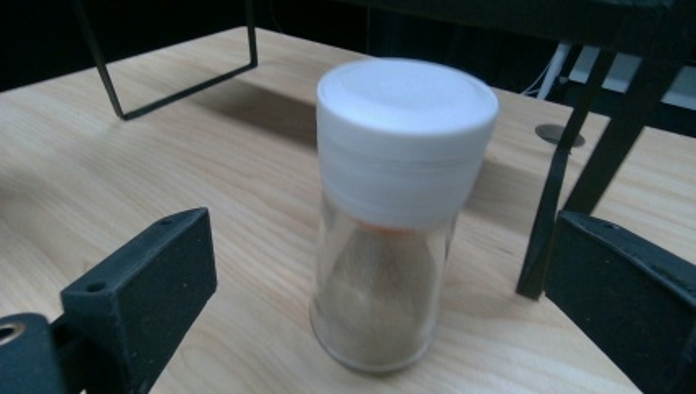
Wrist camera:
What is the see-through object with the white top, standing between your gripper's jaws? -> A small jar or shaker
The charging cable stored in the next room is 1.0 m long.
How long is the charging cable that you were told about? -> 1.0 m
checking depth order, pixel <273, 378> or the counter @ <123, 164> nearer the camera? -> pixel <273, 378>
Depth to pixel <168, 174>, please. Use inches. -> 10.4
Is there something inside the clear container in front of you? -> Yes, the container is partly filled with something.
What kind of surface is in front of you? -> It is a light, wood-grained tabletop.
